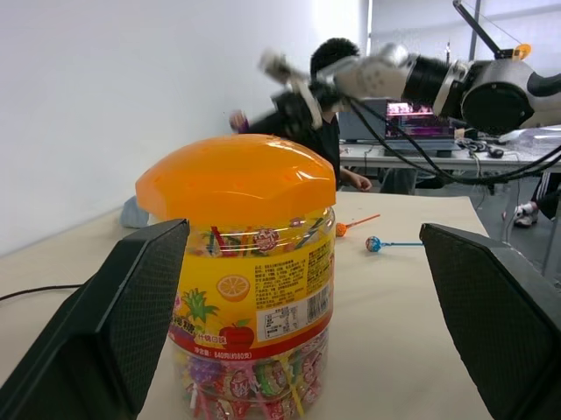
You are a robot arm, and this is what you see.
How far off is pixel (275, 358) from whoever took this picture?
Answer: ~23.9cm
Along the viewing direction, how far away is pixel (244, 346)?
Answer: ~22.8cm
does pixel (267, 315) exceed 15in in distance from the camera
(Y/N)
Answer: N
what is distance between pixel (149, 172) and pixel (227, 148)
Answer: ~5.5cm
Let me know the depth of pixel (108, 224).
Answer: ~69.2cm
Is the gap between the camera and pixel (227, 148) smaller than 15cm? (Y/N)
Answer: N
